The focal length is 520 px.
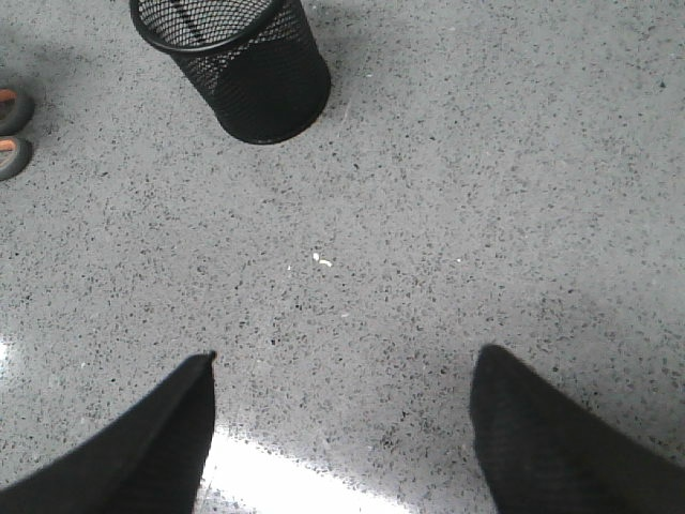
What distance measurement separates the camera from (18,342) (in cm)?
33.1

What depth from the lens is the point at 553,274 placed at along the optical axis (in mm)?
280

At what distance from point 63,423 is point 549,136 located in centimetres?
32.8

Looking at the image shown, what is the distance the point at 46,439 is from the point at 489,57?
35.2cm

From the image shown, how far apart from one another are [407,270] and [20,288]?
0.252 meters

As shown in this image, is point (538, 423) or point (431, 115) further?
point (431, 115)

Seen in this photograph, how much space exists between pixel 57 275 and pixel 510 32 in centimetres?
33.1

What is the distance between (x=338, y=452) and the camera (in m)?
0.272

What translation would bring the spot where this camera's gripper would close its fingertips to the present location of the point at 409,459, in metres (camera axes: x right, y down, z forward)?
(0.031, 0.075, 0.147)

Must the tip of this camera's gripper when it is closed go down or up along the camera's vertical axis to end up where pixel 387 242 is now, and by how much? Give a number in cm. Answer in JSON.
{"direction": "up", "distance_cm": 3.4}

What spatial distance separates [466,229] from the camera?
29.8 cm

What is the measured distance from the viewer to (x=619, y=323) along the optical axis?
0.871 ft

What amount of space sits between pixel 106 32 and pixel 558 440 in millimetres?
443

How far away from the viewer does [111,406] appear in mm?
304

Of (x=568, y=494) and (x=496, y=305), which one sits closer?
(x=568, y=494)

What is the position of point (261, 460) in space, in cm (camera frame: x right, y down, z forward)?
(-4.5, 11.3, 27.8)

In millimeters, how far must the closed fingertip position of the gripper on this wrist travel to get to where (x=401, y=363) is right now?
169

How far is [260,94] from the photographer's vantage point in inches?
11.81

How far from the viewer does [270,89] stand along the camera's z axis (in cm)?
29.8

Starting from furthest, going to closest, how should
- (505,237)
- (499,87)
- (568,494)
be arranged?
1. (499,87)
2. (505,237)
3. (568,494)

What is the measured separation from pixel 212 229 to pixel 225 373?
9.0 centimetres

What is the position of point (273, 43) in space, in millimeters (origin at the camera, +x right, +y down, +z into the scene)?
(-38, -104, 272)

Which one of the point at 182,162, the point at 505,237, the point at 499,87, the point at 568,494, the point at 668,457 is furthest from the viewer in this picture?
the point at 182,162

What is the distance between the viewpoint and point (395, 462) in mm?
265

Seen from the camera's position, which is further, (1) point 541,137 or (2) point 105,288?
(2) point 105,288

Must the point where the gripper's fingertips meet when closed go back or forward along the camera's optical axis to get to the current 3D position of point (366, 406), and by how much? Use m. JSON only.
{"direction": "forward", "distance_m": 0.159}

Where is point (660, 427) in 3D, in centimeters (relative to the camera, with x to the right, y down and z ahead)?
(14.7, 8.5, 24.7)
